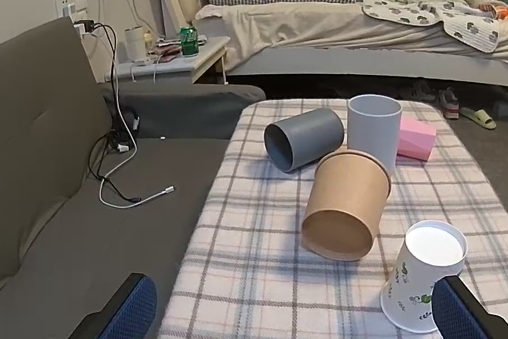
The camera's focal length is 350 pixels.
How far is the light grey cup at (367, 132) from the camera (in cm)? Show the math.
Physical size ≈ 6.8 cm
Opposite edges: (347, 131), (399, 136)
Size in the image = √((399 - 347)² + (136 - 131)²) = 52 px
Distance from the camera = focal length · physical size / size in the image = 350 · 6.8 / 52 = 45.8 cm
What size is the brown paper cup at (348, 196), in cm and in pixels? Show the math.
Physical size ≈ 11.6 cm
Opposite edges: (333, 259), (360, 151)
Size in the image = √((360 - 333)² + (259 - 151)²) = 111 px
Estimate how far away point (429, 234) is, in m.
0.265
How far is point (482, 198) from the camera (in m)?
0.418
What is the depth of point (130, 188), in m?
0.811
